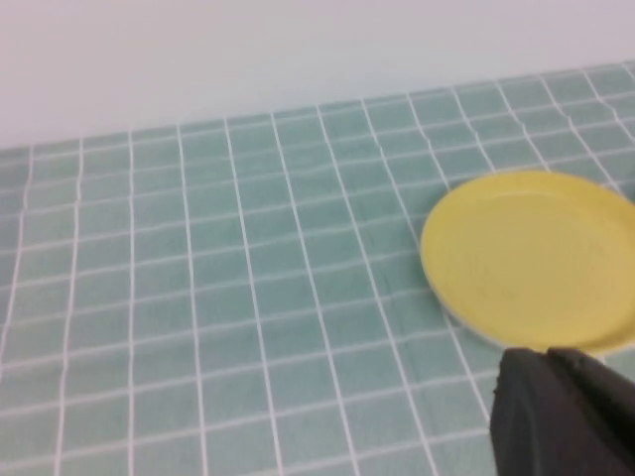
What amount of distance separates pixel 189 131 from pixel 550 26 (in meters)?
0.382

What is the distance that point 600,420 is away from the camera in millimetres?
88

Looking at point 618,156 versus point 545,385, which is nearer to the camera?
point 545,385

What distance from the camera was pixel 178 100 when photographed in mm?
622

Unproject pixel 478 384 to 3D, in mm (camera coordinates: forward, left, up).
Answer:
(419, -110, -96)

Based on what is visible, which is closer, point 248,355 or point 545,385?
point 545,385

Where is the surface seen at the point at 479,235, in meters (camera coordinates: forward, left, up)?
(0.507, -0.135, 0.008)

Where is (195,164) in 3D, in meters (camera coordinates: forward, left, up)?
(0.611, 0.124, 0.082)

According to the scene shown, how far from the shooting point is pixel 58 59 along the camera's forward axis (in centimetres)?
55.5

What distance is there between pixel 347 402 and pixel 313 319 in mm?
74

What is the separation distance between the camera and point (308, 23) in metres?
0.558

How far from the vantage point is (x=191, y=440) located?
1.388 ft

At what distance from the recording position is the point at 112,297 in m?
0.509

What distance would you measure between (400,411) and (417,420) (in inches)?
0.51

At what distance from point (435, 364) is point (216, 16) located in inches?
14.01

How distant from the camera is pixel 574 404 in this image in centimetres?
9.0

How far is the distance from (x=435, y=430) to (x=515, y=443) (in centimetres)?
31.5

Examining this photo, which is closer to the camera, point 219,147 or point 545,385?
point 545,385

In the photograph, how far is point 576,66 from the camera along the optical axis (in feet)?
2.091

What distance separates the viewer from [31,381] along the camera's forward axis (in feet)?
1.524

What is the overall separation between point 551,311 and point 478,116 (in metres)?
0.235
